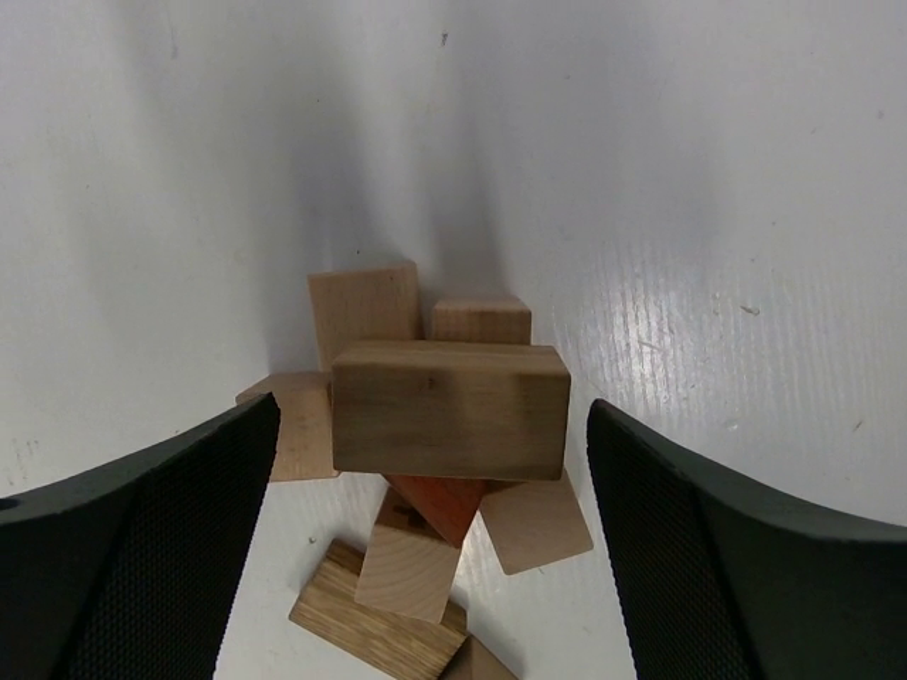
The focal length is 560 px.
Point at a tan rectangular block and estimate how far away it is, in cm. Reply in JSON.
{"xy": [373, 303], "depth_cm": 16.3}
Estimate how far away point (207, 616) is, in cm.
11.1
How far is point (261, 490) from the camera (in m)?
0.14
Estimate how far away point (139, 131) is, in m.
0.18
